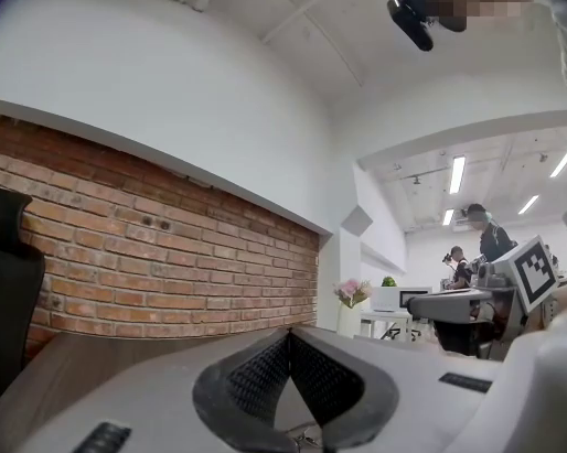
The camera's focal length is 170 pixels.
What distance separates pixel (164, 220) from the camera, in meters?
I'd say 0.613 meters.
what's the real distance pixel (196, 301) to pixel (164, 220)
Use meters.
About 0.367 meters.
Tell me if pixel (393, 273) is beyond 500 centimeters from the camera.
No.
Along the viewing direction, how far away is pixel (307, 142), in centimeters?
Around 129.1 centimeters.
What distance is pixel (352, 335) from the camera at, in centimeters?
57.4 centimeters, roughly.
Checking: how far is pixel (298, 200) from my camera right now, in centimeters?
105.6 centimeters or so.
